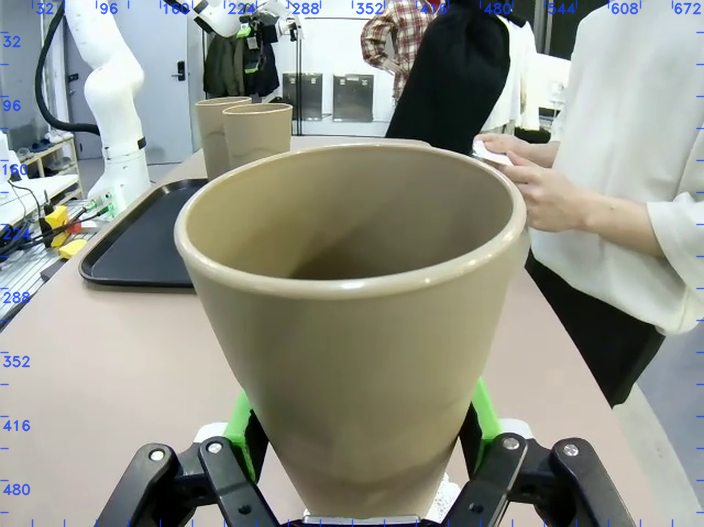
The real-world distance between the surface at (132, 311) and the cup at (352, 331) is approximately 37 centimetres.
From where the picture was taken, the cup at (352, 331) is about 6 centimetres away.
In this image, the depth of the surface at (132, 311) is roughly 36 centimetres.
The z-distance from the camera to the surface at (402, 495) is 11 centimetres.
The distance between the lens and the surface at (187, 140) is 376 centimetres.
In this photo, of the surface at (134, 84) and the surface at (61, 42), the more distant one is the surface at (61, 42).
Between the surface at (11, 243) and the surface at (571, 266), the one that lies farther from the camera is the surface at (11, 243).
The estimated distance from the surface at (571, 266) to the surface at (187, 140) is 411 centimetres.
